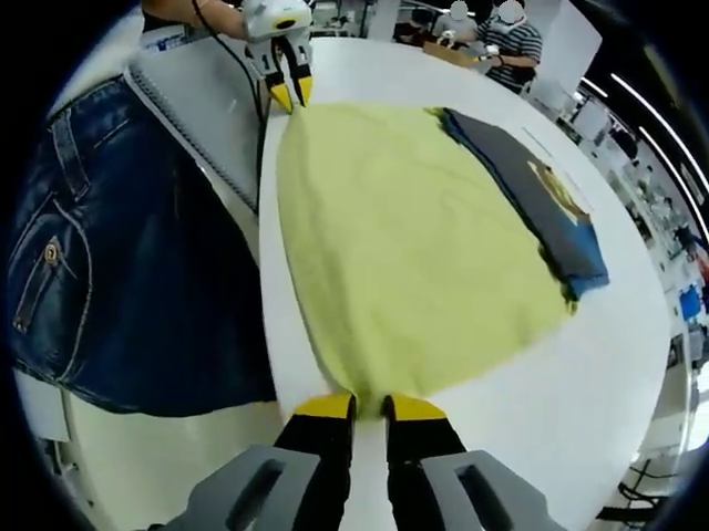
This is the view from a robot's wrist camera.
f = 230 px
- Camera-to-pixel (480, 415) range?
- 118 millimetres
- the camera and pixel (462, 302) more than 81 millimetres apart?
- Yes
- what's the real distance pixel (376, 466) to pixel (383, 86)
- 524 millimetres
- Which is at less depth: pixel (453, 350) or pixel (407, 138)?
- Pixel (453, 350)
- Say the depth of pixel (383, 86).
- 324 millimetres
- Does pixel (376, 466) sit beyond the 50 millimetres mark from the camera?
- Yes
- i need the depth for pixel (325, 408)
- 88 millimetres
